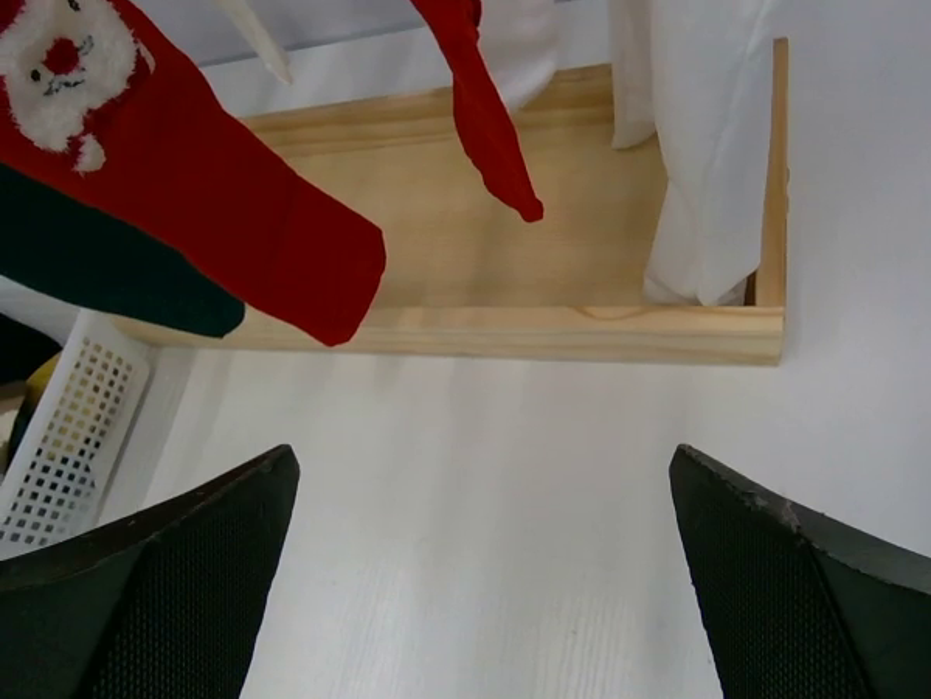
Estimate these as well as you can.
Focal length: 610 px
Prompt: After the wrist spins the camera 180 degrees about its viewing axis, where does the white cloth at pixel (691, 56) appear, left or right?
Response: Left.

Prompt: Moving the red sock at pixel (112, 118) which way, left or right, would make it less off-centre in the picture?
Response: Right.

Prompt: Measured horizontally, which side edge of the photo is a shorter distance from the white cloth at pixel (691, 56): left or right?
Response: Right.

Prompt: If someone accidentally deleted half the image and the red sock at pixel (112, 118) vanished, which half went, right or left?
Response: Left.

